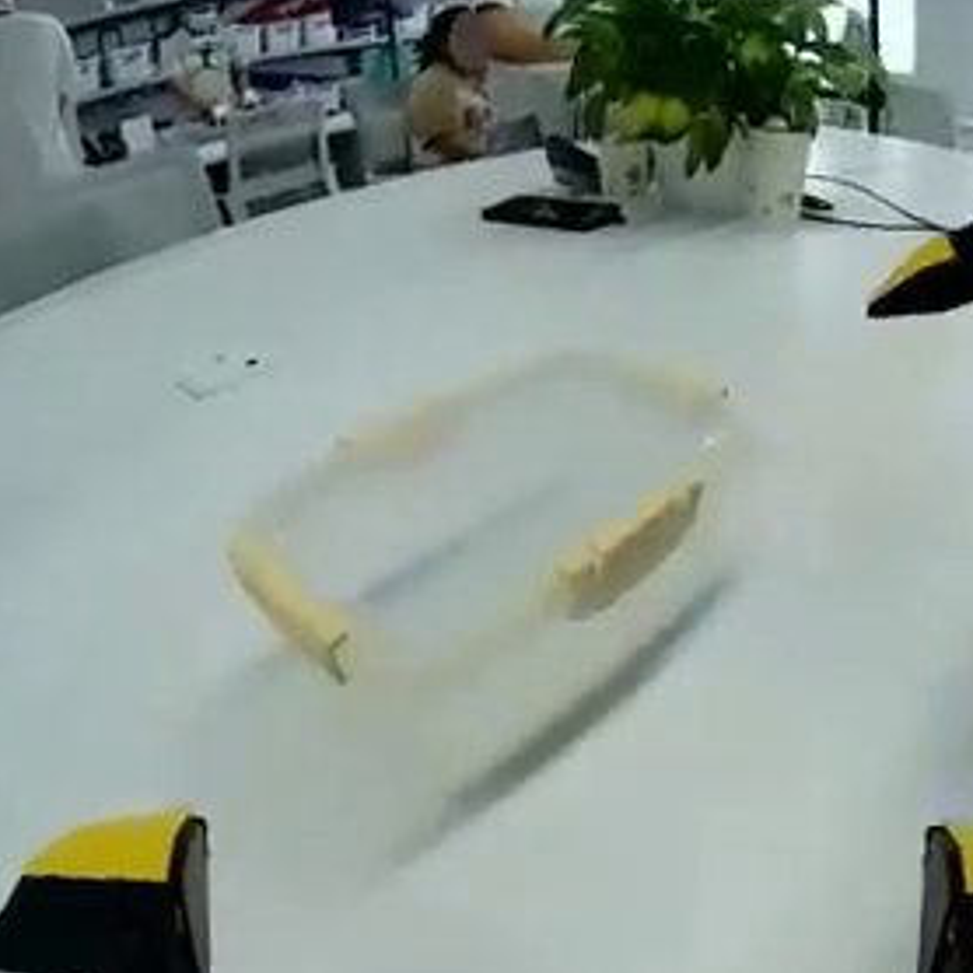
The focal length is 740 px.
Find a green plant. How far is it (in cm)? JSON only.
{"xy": [694, 61], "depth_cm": 70.8}
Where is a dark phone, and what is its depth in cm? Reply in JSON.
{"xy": [530, 208], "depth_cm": 85.7}
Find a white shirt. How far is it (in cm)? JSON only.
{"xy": [8, 78], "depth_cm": 157.3}
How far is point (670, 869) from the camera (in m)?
0.195
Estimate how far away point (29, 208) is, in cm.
81.5
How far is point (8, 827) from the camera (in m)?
0.192
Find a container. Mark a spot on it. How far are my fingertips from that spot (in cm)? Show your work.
Where the fingertips would meet: pixel (555, 774), depth ≈ 12.4 cm
Container: pixel (484, 558), depth ≈ 31.8 cm
Ahead = object depth - fingertip depth = 31.8 - 12.4 = 19.4 cm
Right of the fingertips ≈ -3.4 cm
Down from the fingertips ≈ -2.1 cm
Straight-line distance = sqrt(ahead^2 + right^2 + down^2) = sqrt(19.4^2 + (-3.4)^2 + (-2.1)^2) = 19.8 cm
